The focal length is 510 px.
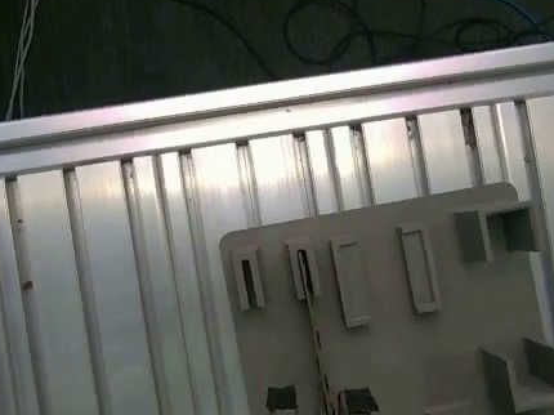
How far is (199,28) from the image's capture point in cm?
119.9

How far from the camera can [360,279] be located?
0.334 m

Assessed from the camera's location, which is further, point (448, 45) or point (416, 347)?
point (448, 45)

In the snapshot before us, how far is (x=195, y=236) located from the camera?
35.5 centimetres

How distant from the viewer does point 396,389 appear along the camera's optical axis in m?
0.339

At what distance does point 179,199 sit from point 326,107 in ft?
0.399

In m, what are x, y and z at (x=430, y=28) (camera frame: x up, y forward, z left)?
(0.425, 1.206, -0.367)

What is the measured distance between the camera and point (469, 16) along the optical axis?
3.969 feet

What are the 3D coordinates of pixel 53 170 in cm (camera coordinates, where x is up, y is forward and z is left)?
(2.5, 35.1, 15.3)

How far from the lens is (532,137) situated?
35.7 cm

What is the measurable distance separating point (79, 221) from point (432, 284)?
24.4cm

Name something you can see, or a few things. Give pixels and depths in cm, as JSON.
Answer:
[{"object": "slatted aluminium table", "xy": [107, 285], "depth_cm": 34.9}, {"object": "grey plastic tray", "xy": [442, 352], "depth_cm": 34.1}]

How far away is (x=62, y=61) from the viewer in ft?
3.914

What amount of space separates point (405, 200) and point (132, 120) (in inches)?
7.66

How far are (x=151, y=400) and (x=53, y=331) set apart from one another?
0.081m

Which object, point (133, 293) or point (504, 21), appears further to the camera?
point (504, 21)

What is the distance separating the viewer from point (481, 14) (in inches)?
47.66
